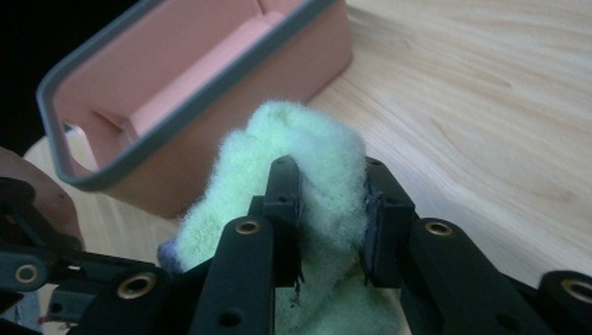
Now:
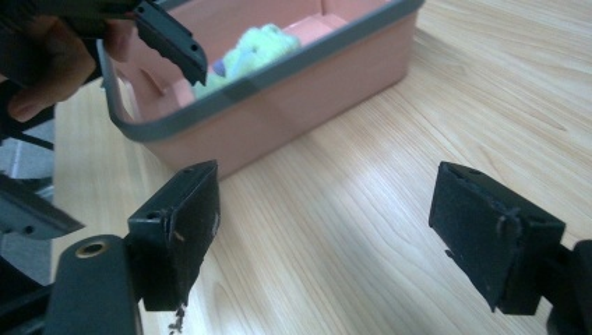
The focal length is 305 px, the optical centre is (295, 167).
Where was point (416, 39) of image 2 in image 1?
[355, 20]
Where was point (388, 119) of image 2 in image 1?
[341, 109]
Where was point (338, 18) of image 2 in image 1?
[277, 14]
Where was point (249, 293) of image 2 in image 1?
hidden
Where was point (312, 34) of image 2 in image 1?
[255, 36]
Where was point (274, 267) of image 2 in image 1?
hidden
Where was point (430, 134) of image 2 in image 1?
[383, 117]
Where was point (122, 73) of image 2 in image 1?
[71, 121]
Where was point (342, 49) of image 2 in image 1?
[273, 54]
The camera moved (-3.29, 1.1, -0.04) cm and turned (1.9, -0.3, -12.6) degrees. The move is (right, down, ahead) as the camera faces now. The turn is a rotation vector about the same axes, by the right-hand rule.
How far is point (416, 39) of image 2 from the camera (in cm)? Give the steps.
Same point in image 1: (355, 20)
Lens distortion: small
Without the rotation = (355, 20) rotated by (-1.9, 0.3, 12.6) degrees = (385, 48)
Disparity in x = 385 - 416 = -31 px
Pixels from centre = 385 - 295 = 90 px
Depth = (focal length · move right - pixels from centre · move ahead) / disparity = (305 · (-3.29) - 90 · (-0.04)) / (-31) = (-1003.45 - (-3.6)) / (-31) = -999.85 / (-31) = 32.3 cm
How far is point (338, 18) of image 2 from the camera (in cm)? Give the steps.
Same point in image 1: (277, 14)
Lens distortion: small
Without the rotation = (277, 14) rotated by (-1.9, 0.3, 12.6) degrees = (311, 26)
Disparity in x = 311 - 338 = -27 px
Pixels from centre = 311 - 295 = 16 px
Depth = (focal length · move right - pixels from centre · move ahead) / disparity = (305 · (-3.29) - 16 · (-0.04)) / (-27) = (-1003.45 - (-0.64)) / (-27) = -1002.81 / (-27) = 37.1 cm
